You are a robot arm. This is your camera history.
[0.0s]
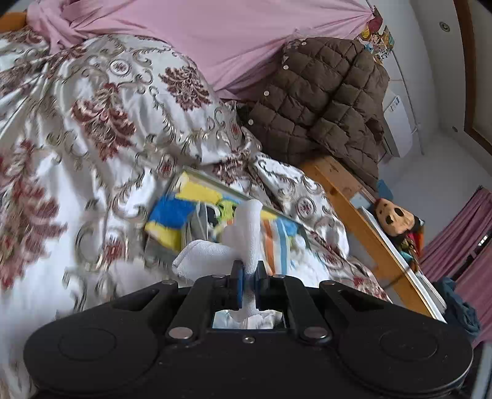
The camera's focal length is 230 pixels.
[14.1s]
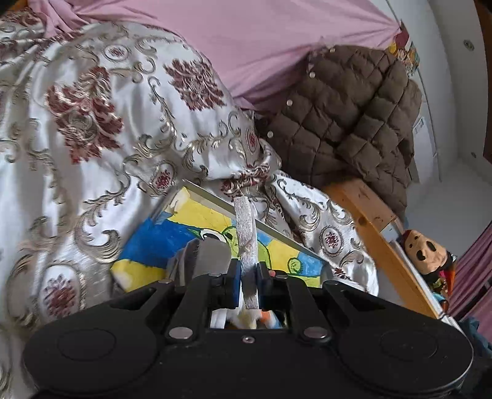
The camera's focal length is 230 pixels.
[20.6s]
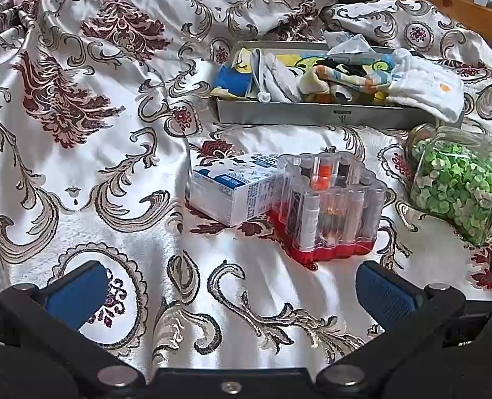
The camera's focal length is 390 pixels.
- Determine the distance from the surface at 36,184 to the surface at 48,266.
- 3.9 inches
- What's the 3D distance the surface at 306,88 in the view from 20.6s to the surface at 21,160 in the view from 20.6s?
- 14.0 inches
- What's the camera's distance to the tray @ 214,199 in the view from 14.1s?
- 16.6 inches
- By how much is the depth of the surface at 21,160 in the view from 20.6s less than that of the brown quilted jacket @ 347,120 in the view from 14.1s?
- 14.6 inches
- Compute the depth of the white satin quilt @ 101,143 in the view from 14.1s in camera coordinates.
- 11.8 inches
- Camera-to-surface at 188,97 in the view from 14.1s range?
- 16.7 inches
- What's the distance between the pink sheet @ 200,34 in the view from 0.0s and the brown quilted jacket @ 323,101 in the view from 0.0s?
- 22.5 inches
